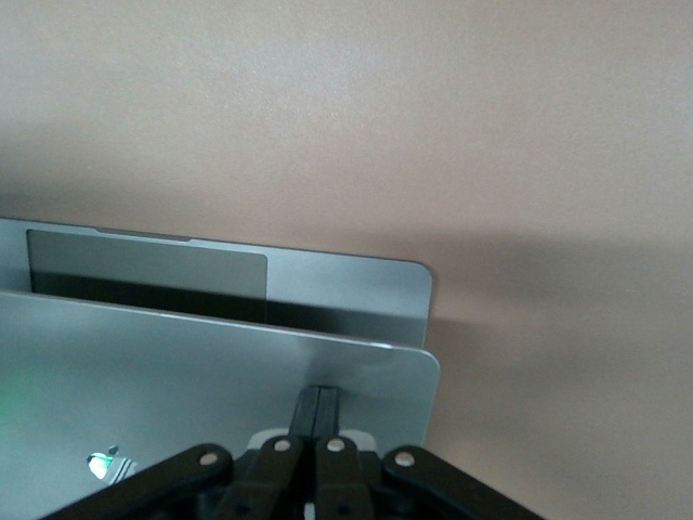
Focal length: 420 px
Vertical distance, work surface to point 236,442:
6.6 cm.
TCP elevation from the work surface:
6.8 cm.
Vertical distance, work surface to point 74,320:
6.7 cm.
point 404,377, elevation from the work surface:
6.7 cm.
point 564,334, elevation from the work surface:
0.0 cm.
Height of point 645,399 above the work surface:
0.0 cm.
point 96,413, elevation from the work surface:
6.6 cm.
